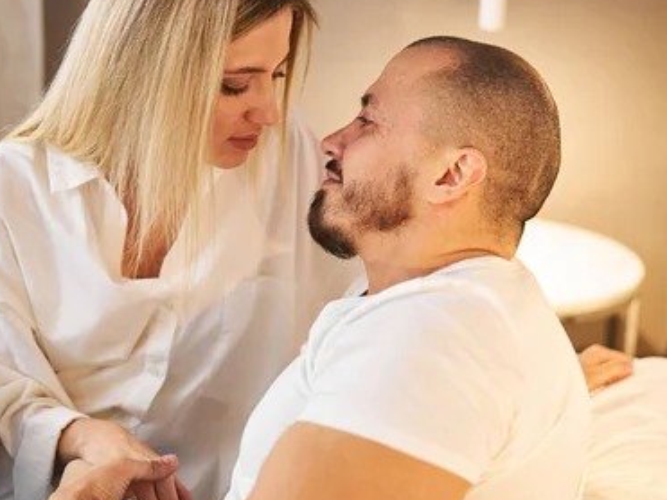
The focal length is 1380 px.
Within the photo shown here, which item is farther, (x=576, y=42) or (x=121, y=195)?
(x=576, y=42)

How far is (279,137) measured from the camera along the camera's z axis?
75.0 inches

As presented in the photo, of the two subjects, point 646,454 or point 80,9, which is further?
point 80,9

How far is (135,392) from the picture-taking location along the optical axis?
1.80 metres

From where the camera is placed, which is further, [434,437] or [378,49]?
[378,49]

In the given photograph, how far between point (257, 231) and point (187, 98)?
0.98ft

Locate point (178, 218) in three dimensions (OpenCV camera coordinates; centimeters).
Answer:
(-20, -4, 180)

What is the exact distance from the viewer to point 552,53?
8.15 feet

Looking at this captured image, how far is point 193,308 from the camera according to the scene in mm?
1856

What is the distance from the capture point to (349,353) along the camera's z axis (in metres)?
1.11

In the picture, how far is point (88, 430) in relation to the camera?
162 centimetres

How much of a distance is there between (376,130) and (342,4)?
1216 mm

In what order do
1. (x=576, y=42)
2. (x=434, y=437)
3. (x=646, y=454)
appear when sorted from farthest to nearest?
(x=576, y=42) > (x=646, y=454) > (x=434, y=437)

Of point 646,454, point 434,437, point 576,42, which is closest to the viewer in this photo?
point 434,437

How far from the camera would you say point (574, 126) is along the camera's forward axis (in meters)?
2.52

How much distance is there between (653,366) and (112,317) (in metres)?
0.71

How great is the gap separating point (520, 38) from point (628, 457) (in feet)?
3.47

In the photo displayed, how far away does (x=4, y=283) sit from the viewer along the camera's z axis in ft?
5.65

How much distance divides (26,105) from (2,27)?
0.14 meters

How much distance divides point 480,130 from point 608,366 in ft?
2.07

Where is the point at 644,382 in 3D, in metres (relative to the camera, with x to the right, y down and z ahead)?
(0.40, 0.17, 1.77)

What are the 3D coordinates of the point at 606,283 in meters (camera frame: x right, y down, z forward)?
(0.42, 0.05, 2.14)

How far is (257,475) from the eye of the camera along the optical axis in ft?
3.72
